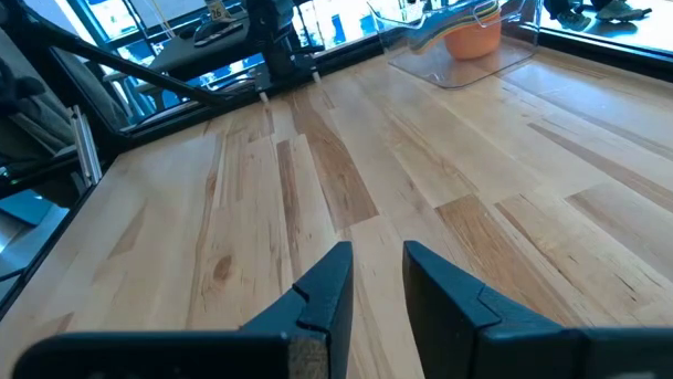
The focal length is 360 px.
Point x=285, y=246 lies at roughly 13 in from the camera.
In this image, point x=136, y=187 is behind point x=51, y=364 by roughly 20 in.
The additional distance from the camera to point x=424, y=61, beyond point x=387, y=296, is 11 in.
